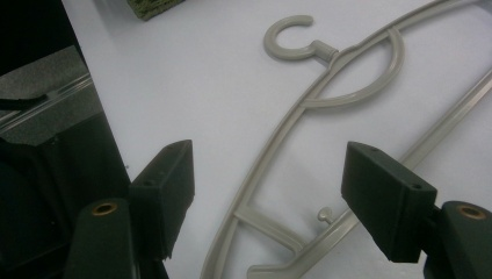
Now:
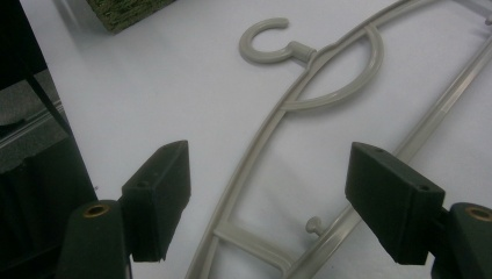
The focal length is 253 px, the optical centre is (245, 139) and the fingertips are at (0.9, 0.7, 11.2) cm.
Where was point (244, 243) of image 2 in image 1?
[261, 225]
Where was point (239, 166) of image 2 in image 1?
[259, 157]
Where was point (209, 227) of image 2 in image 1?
[230, 209]
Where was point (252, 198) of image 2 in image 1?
[270, 186]
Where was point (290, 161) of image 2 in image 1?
[307, 155]
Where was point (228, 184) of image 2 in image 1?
[248, 172]
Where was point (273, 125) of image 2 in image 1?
[293, 120]
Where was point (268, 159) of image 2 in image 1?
[286, 153]
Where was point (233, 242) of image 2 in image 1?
[251, 224]
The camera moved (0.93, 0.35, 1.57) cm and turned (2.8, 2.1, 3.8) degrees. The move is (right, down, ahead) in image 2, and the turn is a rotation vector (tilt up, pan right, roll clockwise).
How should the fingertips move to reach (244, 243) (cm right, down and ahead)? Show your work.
In image 1: (261, 225)
Lens distortion: small
Corrected for the turn = (261, 225) rotated by (-2.8, -2.1, -3.8) degrees = (258, 238)
Shift in x = 258 - 244 = 14 px
Pixels from centre = 258 - 245 = 13 px
Depth = (focal length * move right - pixels from centre * move ahead) / shift = (253 * 0.93 - 13 * 1.57) / 14 = (235.29 - 20.41) / 14 = 214.88 / 14 = 15.3 cm
Right of the camera = (x - centre x) * depth / focal length = (244 - 245) * 15.3 / 253 = -0.1 cm
Down from the camera = (y - centre y) * depth / focal length = (243 - 139) * 15.3 / 253 = 6.3 cm
Offset = (right, down, depth) - fingertips = (-0.1, 6.3, 15.3) - (0.9, 0.7, 11.2) = (-1.0, 5.6, 4.1) cm
Between the fingers? no
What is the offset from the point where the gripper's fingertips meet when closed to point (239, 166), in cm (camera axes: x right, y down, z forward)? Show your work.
In image 1: (259, 157)
Lens distortion: small
Corrected for the turn = (259, 157) rotated by (-2.8, -2.1, -3.8) degrees = (251, 169)
Shift in x = 251 - 239 = 12 px
Pixels from centre = 251 - 245 = 6 px
Depth = (focal length * move right - pixels from centre * move ahead) / shift = (253 * 0.93 - 6 * 1.57) / 12 = (235.29 - 9.42) / 12 = 225.87 / 12 = 18.8 cm
Right of the camera = (x - centre x) * depth / focal length = (239 - 245) * 18.8 / 253 = -0.4 cm
Down from the camera = (y - centre y) * depth / focal length = (166 - 139) * 18.8 / 253 = 2.0 cm
Offset = (right, down, depth) - fingertips = (-0.4, 2.0, 18.8) - (0.9, 0.7, 11.2) = (-1.3, 1.3, 7.6) cm
Between the fingers? no
